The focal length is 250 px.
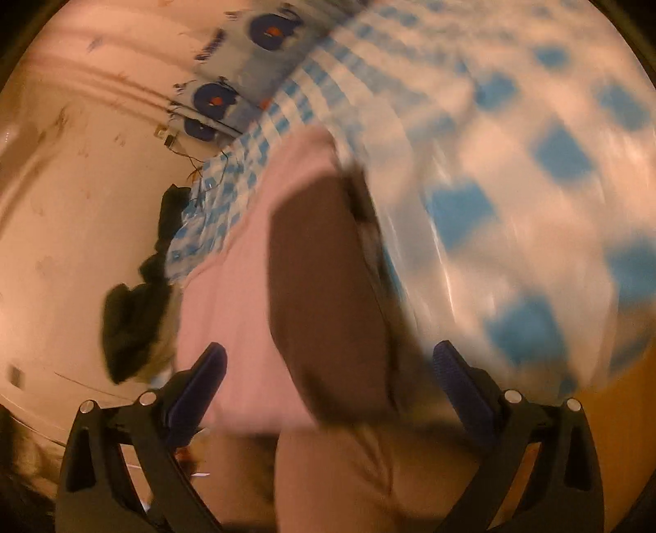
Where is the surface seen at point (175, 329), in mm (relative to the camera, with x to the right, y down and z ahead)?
(-533, 191, 761)

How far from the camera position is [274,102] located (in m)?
0.813

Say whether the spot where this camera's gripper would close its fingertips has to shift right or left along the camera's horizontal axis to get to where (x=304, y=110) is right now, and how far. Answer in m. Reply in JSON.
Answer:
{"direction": "left", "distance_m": 0.074}

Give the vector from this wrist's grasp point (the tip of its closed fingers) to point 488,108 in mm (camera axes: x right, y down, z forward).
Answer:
(162, -205, 46)

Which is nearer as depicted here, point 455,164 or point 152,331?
point 455,164

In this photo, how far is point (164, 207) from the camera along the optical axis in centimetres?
95.9

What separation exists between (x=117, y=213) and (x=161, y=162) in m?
0.449

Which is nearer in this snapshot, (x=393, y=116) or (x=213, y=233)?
(x=393, y=116)

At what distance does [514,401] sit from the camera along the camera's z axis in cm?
6.0

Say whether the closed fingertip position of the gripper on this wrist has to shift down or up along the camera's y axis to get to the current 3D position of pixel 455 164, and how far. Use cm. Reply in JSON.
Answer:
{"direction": "up", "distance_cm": 13.6}

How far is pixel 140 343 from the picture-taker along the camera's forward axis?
2.041ft

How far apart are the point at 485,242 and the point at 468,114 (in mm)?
155

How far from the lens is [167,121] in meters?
0.956

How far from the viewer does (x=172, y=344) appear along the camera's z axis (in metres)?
0.720

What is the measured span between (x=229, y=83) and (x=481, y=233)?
48.59 inches

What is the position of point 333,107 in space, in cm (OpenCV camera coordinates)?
(1.5, -43.1, 54.6)

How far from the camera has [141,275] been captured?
0.971 metres

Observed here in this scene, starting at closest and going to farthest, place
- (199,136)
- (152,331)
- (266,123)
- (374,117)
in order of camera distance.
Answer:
(374,117)
(152,331)
(266,123)
(199,136)

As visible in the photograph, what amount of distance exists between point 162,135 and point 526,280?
1.677 meters

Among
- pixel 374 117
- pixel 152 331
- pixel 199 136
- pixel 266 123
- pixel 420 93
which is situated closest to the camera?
pixel 420 93

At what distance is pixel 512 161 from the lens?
0.483ft

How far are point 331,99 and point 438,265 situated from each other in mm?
622

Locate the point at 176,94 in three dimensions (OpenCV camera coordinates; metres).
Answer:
(-0.735, -0.880, 0.822)

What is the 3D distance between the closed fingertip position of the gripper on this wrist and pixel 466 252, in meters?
0.122

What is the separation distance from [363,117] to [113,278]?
1249mm

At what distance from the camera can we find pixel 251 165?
0.877 metres

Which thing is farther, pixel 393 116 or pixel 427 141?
pixel 393 116
